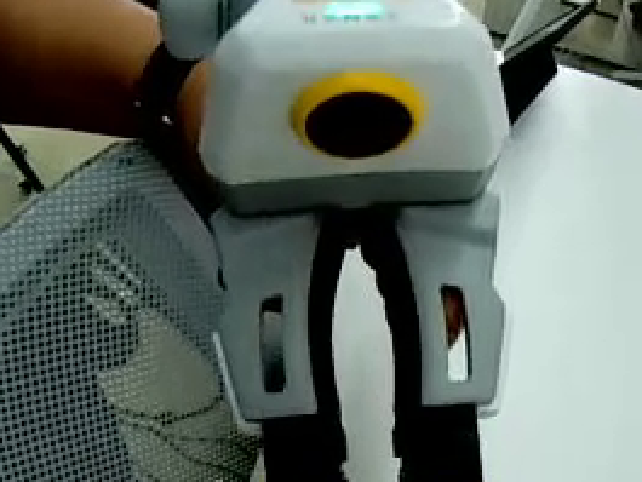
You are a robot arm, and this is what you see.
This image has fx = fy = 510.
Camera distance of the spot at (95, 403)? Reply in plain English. Looking through the camera, the spot at (95, 403) is about 21.6 centimeters away.
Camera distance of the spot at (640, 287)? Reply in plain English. Looking through the camera, the spot at (640, 287) is about 33.2 centimeters away.
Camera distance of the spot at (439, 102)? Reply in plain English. Looking through the camera, the spot at (439, 102) is about 10.4 centimeters away.
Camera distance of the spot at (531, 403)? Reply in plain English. Looking through the camera, the spot at (531, 403) is about 27.0 centimeters away.
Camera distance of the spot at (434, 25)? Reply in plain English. Looking through the camera, the spot at (434, 25) is about 9.4 centimeters away.
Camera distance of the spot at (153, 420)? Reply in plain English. Looking through the camera, the spot at (153, 420) is about 24.1 centimeters away.
